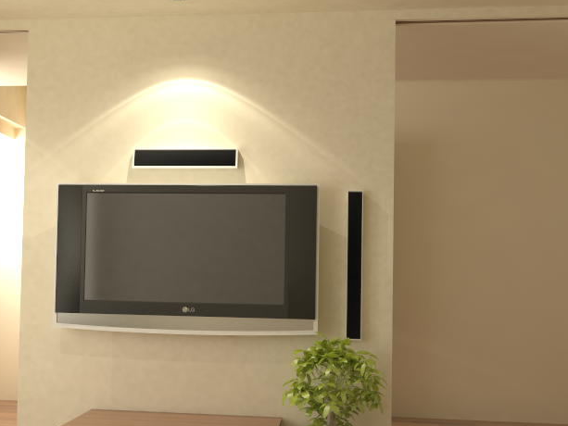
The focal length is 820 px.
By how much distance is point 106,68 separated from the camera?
14.4ft

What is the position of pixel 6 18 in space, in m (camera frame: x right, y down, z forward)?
(-1.52, -1.07, 4.41)

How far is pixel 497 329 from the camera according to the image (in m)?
7.37

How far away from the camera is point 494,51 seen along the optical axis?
5126mm

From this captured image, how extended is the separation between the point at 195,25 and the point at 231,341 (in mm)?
1684

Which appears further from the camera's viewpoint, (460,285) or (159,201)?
(460,285)

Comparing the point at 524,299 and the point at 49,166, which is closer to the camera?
the point at 49,166

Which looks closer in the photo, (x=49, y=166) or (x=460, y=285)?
(x=49, y=166)

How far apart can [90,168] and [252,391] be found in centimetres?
147

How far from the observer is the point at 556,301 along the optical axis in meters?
7.36

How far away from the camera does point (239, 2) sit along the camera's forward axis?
13.8 ft

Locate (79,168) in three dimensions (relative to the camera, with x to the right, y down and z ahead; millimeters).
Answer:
(-1103, -244, 4364)

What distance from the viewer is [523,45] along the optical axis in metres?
5.01

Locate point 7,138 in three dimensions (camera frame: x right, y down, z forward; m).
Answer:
(-2.63, -0.72, 7.68)

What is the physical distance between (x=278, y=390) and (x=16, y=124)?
4502 mm

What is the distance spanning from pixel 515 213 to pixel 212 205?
4031 mm

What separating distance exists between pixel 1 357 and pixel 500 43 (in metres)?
5.29

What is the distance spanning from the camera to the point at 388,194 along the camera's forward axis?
427 cm

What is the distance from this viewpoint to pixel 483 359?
7.35m

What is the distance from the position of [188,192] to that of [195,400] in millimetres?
1087

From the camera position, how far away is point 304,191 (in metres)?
4.17
